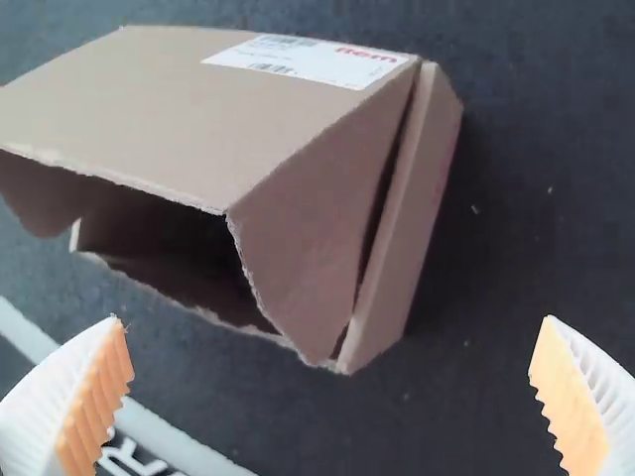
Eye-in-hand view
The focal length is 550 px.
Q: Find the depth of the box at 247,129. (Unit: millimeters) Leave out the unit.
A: 144
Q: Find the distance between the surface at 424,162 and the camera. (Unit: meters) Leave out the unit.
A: 0.223
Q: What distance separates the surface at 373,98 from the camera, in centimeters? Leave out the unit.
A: 16.7
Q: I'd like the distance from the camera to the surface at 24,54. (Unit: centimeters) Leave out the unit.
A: 42.9
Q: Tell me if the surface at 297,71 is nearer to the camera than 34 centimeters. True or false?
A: True.
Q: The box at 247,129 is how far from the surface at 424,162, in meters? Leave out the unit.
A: 0.100
